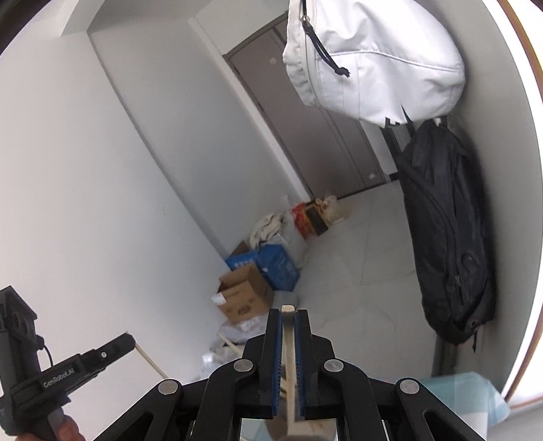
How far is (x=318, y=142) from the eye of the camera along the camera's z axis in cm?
236.9

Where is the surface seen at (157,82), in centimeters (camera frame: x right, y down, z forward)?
(-85.7, -105.0, 147.6)

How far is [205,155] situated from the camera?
66.52 inches

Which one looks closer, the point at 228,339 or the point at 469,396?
the point at 469,396

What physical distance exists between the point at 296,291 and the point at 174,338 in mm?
789

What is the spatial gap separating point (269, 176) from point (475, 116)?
83.38 inches

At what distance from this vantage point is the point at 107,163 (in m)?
1.048

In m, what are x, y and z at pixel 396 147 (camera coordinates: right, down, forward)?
(0.438, -0.274, 0.770)

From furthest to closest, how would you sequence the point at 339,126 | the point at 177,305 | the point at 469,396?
the point at 339,126
the point at 177,305
the point at 469,396

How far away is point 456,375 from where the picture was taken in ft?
0.792

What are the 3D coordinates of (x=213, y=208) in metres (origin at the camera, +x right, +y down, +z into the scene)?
(-0.388, -0.081, 1.601)

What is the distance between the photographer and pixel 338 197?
2564mm

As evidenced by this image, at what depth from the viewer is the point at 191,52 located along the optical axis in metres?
1.888

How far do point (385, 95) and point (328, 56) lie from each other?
9.9 centimetres

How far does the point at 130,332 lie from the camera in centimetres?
88.4

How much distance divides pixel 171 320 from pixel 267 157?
1.781m

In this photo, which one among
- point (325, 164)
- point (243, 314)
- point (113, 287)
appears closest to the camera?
point (113, 287)

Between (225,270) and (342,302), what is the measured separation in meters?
0.729

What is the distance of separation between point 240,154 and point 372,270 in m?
1.406

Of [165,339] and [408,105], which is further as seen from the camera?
[165,339]

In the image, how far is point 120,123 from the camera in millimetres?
1155

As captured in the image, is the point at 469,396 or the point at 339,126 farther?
the point at 339,126

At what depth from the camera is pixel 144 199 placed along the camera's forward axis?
46.56 inches
